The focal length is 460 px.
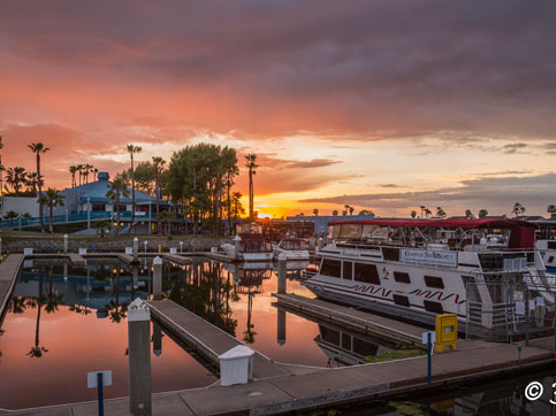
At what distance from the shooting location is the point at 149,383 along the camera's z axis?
10.9 m

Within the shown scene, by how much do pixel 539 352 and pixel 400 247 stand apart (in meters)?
10.2

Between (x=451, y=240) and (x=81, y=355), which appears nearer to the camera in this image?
(x=81, y=355)

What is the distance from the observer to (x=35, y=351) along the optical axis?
19707 millimetres

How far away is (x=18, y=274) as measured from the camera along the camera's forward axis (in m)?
43.6

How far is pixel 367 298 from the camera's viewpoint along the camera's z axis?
27.1 meters

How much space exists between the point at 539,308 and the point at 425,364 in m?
9.11

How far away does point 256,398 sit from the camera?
11.9 meters

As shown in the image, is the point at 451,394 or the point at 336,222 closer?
the point at 451,394

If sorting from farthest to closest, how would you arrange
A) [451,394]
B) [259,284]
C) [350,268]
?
1. [259,284]
2. [350,268]
3. [451,394]

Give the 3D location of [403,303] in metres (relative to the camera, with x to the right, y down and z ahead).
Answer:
(6.76, 5.18, 24.53)

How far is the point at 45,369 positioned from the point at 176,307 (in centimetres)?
837

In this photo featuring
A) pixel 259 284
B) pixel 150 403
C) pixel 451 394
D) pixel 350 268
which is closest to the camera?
pixel 150 403

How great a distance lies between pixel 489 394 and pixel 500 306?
270 inches

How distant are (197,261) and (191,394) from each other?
47.0m

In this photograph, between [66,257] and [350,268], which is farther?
[66,257]

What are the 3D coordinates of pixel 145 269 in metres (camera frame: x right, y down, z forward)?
(-13.69, 6.42, 48.85)

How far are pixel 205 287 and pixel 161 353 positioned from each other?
17584mm

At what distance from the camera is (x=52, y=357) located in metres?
18.8

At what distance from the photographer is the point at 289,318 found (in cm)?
2500

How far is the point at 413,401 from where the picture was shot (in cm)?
1301

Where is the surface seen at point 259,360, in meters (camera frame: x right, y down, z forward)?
(-0.61, 5.15, 15.64)

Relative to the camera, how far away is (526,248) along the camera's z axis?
21696 millimetres
